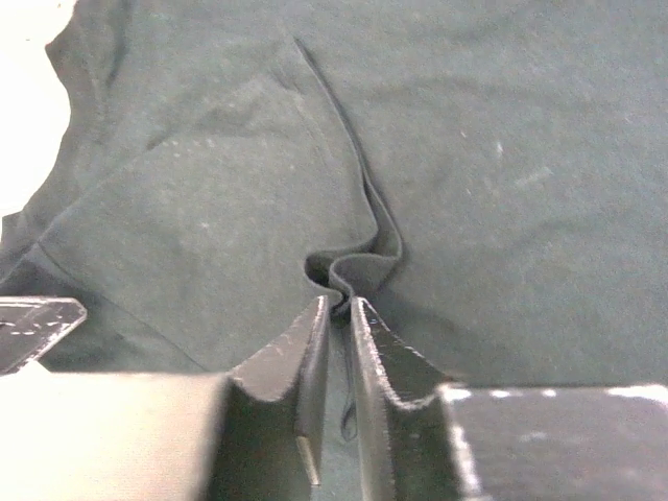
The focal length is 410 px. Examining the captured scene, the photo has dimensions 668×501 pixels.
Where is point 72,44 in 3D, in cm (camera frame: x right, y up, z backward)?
(-16.5, 13.0, -24.9)

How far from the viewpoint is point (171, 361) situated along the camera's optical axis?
23.7cm

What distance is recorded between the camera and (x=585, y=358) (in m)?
0.166

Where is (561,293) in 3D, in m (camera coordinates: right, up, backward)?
(0.090, -0.015, -0.167)

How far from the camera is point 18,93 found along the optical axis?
0.269m

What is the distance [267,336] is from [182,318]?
5.6 centimetres

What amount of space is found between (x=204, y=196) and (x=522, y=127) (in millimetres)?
161

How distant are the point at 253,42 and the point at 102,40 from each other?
4.16 inches

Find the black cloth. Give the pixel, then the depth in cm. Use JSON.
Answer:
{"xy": [355, 261], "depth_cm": 18.2}

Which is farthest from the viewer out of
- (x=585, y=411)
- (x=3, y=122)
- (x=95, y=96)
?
(x=3, y=122)

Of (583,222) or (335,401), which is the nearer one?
(583,222)

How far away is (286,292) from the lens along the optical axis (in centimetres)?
21.0

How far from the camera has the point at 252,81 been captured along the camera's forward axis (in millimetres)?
210

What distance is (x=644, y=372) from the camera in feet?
0.521

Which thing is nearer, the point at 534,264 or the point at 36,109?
the point at 534,264

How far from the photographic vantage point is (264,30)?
0.206m

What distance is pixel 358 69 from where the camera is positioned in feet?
0.623

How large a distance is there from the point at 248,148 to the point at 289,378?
0.532ft
